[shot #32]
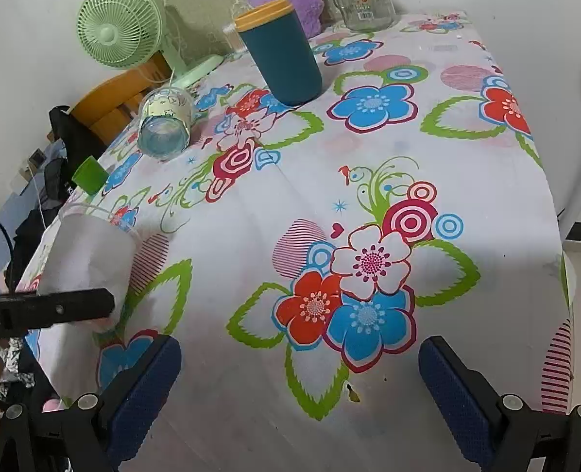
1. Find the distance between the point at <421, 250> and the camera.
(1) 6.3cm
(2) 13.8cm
(2)
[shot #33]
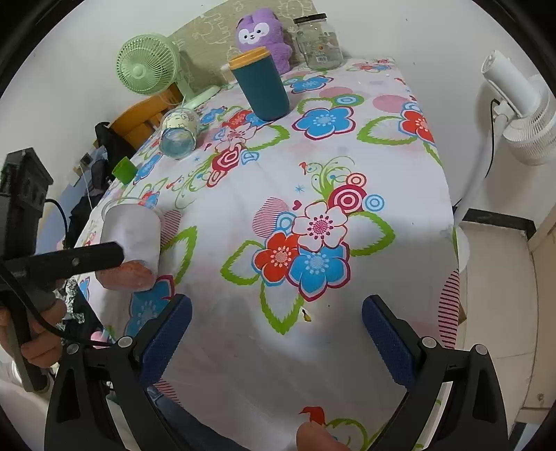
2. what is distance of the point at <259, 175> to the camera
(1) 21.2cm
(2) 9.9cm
(1)
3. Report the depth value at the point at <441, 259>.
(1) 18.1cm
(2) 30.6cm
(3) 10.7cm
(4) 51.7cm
(3)
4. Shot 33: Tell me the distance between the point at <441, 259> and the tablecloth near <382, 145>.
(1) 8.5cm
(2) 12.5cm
(2)
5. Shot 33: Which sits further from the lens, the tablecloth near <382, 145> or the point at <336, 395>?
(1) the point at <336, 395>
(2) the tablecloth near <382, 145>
(2)
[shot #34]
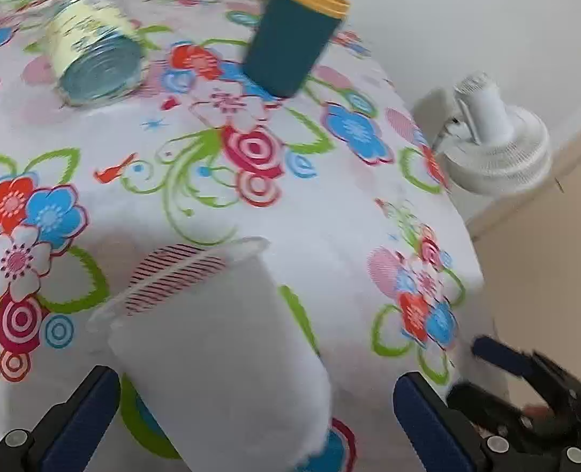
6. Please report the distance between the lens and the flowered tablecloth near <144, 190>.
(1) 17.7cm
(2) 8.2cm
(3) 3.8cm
(1)
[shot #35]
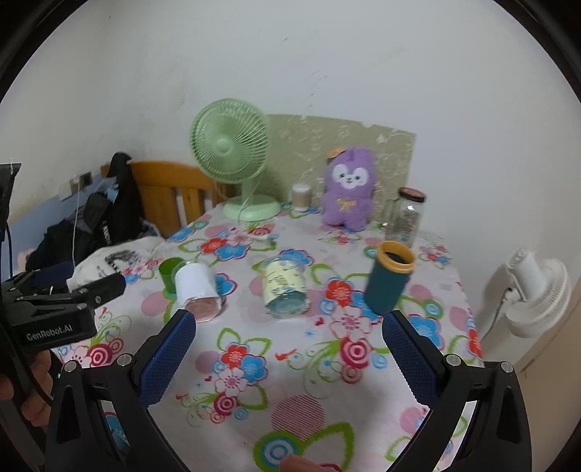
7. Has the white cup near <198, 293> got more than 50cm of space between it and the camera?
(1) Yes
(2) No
(2)
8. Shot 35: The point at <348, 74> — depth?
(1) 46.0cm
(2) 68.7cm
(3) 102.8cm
(1)
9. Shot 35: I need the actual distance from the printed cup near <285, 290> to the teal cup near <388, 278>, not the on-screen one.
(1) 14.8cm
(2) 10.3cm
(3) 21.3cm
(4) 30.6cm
(1)
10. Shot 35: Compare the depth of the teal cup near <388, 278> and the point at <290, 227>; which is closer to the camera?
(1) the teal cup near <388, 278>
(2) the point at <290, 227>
(1)
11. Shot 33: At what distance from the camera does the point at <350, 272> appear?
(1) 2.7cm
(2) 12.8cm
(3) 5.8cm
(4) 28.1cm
(2)
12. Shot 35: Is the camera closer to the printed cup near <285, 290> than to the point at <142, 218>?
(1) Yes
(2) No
(1)
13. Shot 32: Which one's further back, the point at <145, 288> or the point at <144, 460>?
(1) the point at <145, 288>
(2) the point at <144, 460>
(1)
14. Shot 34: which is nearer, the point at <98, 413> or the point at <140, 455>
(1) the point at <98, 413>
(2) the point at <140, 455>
(1)
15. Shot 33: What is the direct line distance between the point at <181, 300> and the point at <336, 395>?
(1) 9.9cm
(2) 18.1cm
(1)
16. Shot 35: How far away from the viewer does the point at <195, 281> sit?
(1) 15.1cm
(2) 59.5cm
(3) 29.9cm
(3)
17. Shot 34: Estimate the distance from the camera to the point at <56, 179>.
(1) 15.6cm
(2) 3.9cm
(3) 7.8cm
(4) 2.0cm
(1)
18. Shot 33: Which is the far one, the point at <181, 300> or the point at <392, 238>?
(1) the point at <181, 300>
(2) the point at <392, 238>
(2)
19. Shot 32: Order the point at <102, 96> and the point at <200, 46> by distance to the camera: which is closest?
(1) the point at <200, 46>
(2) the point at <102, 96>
(1)
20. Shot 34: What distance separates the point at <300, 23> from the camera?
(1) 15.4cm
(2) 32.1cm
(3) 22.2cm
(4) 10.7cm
(3)
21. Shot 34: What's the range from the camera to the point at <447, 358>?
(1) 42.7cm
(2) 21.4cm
(2)
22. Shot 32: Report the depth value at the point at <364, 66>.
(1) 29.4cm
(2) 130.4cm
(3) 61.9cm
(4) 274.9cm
(1)
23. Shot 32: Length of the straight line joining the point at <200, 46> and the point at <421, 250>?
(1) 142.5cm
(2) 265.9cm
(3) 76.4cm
(3)
